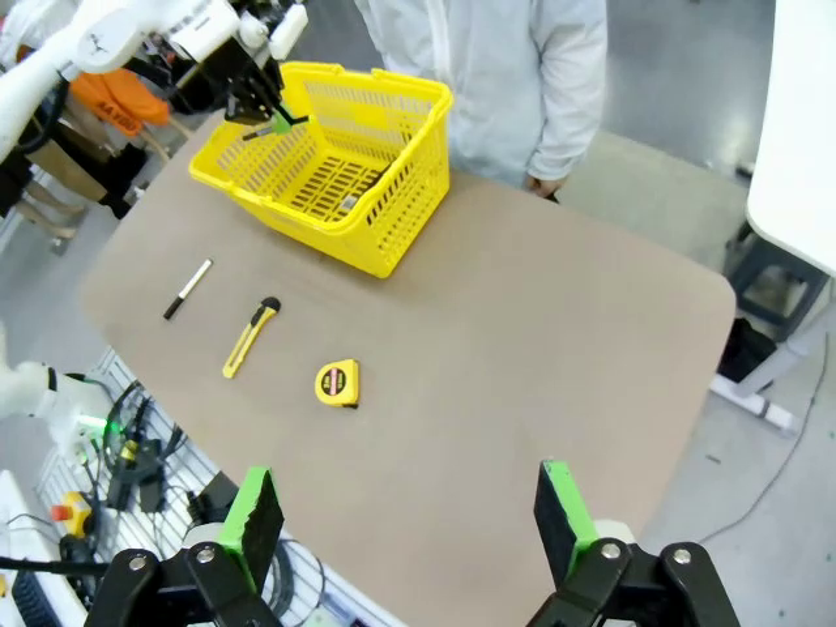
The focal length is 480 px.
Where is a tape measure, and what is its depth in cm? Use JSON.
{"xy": [337, 383], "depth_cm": 62.3}
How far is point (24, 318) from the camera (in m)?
2.456
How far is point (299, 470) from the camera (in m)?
0.609
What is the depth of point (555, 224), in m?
0.660
